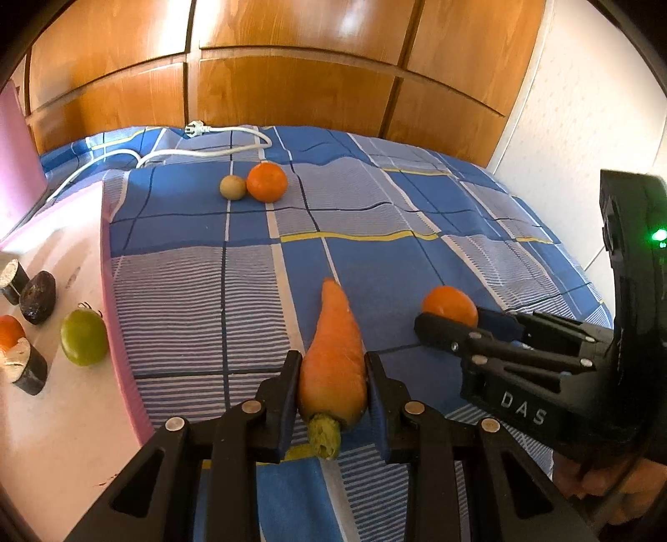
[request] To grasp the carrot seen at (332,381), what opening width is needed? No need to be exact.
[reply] 27 millimetres
